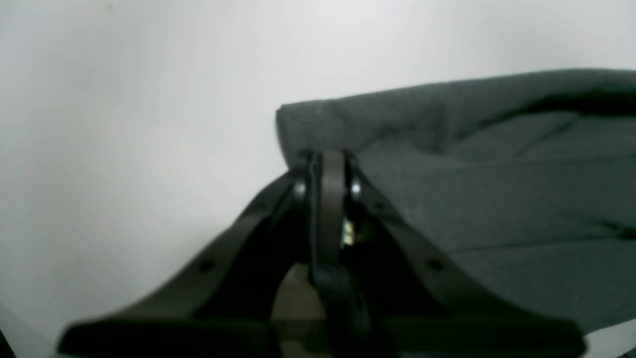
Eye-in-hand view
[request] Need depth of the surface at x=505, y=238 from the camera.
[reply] 0.142 meters
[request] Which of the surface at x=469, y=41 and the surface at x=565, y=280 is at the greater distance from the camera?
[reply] the surface at x=565, y=280
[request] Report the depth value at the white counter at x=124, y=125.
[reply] 0.122 meters
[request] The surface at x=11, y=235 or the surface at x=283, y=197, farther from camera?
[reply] the surface at x=11, y=235
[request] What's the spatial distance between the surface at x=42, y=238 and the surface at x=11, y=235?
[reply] 0.016 meters
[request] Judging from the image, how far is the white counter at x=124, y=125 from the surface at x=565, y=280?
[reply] 0.238 meters
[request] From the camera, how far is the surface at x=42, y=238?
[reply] 0.135 meters
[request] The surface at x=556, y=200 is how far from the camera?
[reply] 0.137 meters
